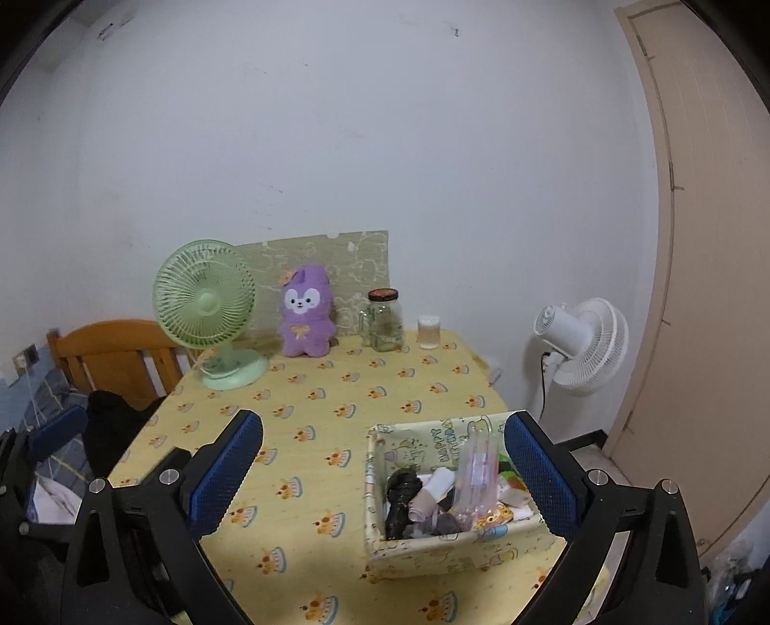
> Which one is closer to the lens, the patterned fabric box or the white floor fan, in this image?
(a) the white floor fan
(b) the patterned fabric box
b
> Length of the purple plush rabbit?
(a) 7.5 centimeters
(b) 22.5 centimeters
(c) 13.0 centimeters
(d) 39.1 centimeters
b
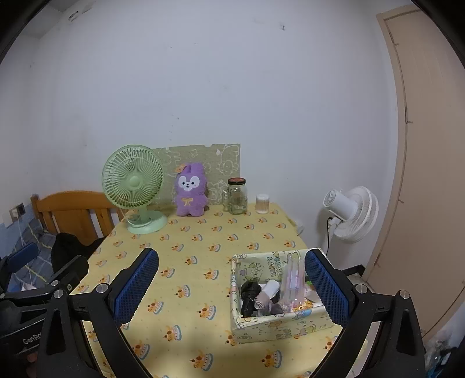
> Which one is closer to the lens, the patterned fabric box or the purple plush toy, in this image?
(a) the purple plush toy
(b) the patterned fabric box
b
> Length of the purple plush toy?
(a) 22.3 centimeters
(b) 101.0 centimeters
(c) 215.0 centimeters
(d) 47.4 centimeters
a
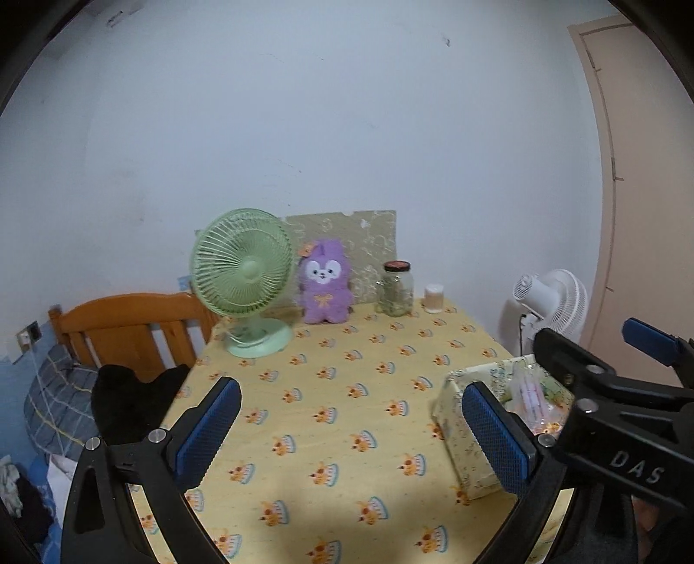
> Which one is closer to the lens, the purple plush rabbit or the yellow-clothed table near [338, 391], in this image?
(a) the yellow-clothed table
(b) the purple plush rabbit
a
